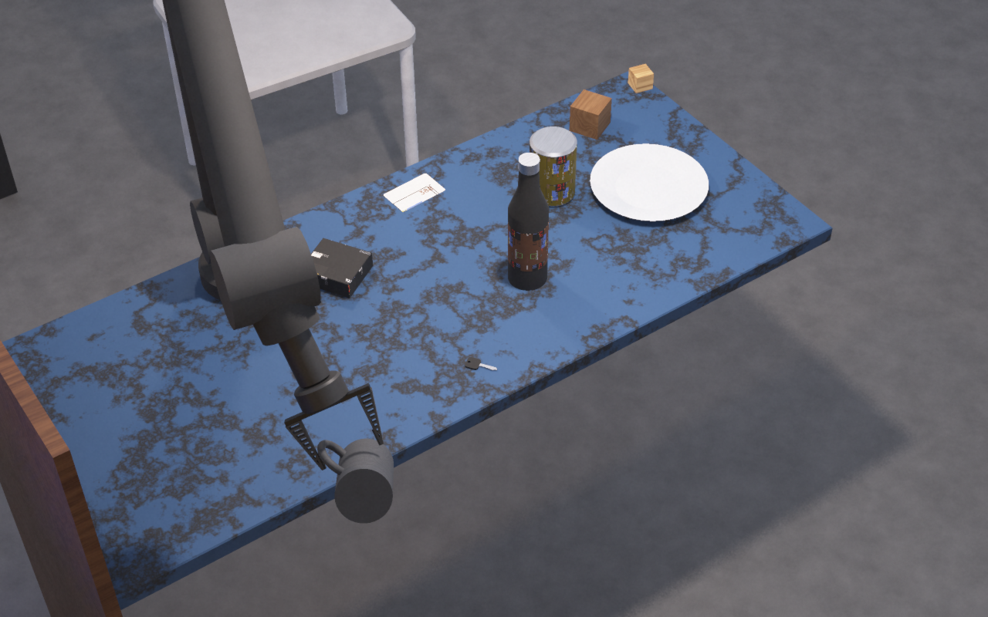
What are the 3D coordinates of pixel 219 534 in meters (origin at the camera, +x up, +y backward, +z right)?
(-0.294, -1.989, -0.357)

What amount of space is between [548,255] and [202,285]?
528 millimetres

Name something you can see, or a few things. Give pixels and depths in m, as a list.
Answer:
- bottle (528,228): 2.215 m
- mug (361,478): 1.792 m

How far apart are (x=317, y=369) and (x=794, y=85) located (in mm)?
2271

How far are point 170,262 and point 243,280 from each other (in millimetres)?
1657

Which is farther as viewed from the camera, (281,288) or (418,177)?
(418,177)

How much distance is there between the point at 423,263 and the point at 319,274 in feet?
0.537

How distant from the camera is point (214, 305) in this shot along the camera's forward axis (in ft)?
7.498

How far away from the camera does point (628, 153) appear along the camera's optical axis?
2510 mm

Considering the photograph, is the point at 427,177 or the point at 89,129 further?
the point at 89,129

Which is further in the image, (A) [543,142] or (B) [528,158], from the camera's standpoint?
(A) [543,142]

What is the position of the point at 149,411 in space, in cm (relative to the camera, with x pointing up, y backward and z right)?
(-14.4, -213.9, -48.2)

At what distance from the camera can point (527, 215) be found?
2202 millimetres

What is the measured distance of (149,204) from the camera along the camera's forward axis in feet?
11.370

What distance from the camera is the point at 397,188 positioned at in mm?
2470

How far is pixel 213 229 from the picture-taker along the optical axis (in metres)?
2.200

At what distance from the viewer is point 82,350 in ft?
7.291

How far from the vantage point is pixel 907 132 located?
363.3 centimetres
